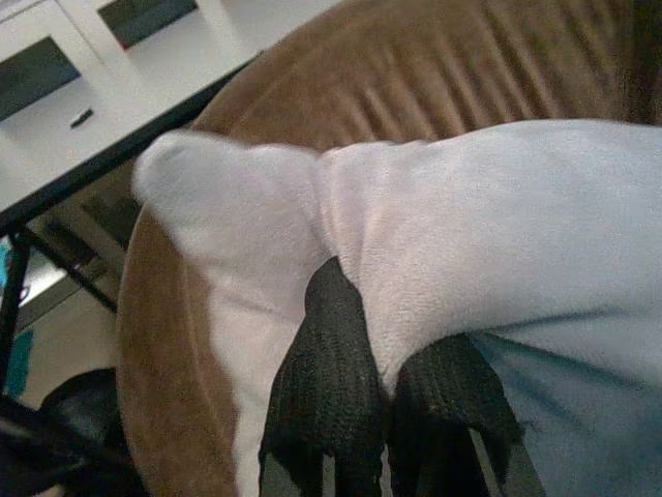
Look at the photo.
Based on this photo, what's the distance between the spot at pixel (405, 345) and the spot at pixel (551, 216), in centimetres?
About 3.8 cm, straight-line.
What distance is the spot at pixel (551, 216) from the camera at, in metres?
About 0.078 m.
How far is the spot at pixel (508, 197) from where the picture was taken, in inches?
Depth: 3.2 in.
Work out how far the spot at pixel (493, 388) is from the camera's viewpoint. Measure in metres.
I'd estimate 0.063 m.
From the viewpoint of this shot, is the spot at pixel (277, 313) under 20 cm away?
Yes.
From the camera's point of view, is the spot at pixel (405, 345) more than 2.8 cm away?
Yes.
